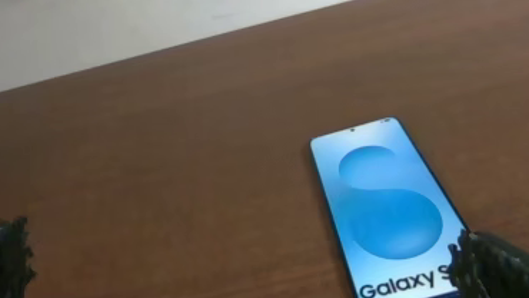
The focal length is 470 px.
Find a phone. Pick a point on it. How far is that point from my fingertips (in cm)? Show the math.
Where the fingertips would meet: at (244, 251), depth ≈ 9.5 cm
Phone: at (396, 219), depth ≈ 28.9 cm
Forward = object depth - fingertip depth = 28.9 - 9.5 = 19.4 cm
Right of the fingertips ≈ 9.3 cm
Down from the fingertips ≈ 4.9 cm
Total distance = √(forward² + right² + down²) = √(19.4² + 9.3² + 4.9²) = 22.1 cm
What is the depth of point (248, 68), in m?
0.527
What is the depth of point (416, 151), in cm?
33.5
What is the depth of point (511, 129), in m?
0.339
